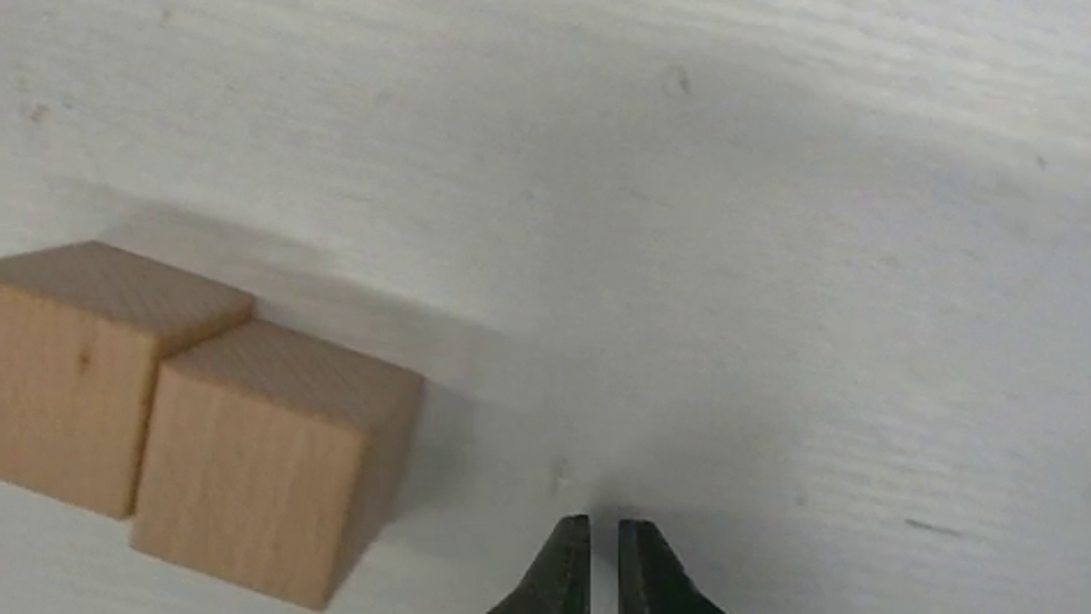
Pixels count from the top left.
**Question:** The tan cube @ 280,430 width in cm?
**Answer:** approximately 3.7 cm

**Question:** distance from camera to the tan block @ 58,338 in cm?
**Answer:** approximately 12.1 cm

